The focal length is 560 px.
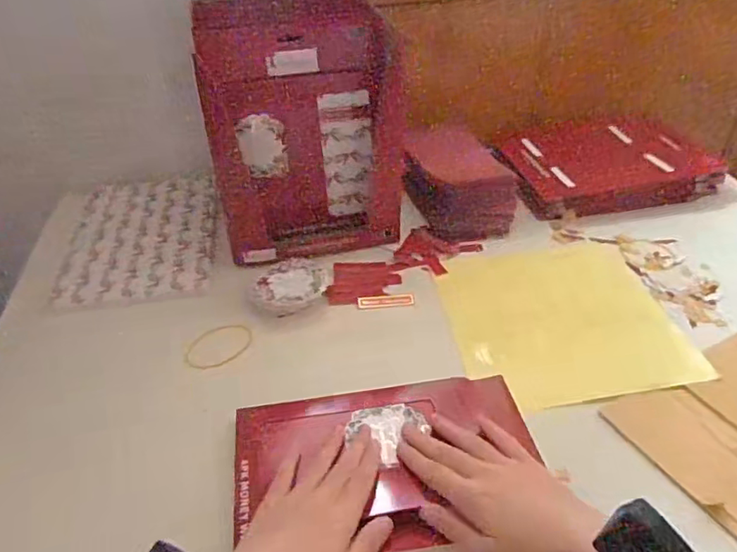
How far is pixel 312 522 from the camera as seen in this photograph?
373 mm

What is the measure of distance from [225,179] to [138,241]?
165 mm

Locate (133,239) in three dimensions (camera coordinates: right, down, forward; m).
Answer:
(-0.294, -0.045, 0.697)

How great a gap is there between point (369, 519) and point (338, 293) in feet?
0.866

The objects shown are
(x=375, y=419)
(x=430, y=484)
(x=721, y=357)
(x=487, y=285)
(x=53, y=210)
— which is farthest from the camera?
(x=53, y=210)

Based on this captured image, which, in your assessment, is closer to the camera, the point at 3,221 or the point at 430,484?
the point at 430,484

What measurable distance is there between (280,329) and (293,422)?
13.2 centimetres

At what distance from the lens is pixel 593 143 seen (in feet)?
2.540

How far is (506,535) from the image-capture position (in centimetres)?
36.8

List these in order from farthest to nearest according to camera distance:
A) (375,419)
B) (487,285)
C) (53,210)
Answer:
(53,210) → (487,285) → (375,419)

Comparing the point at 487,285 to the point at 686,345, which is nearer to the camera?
the point at 686,345

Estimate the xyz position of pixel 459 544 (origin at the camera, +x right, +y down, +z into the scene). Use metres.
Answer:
(0.060, 0.178, 0.369)

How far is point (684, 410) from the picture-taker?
464 mm

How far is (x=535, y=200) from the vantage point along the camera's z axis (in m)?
0.725

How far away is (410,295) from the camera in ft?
1.935

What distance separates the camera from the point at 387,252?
2.173ft

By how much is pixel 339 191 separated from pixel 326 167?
0.032 metres

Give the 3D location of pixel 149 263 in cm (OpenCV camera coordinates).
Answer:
(-25.9, -1.5, 65.8)

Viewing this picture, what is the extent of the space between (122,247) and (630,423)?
0.587 m

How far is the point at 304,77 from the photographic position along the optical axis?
620mm

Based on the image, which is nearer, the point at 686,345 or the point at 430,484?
the point at 430,484

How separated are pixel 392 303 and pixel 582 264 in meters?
0.230

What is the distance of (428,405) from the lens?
1.548 feet
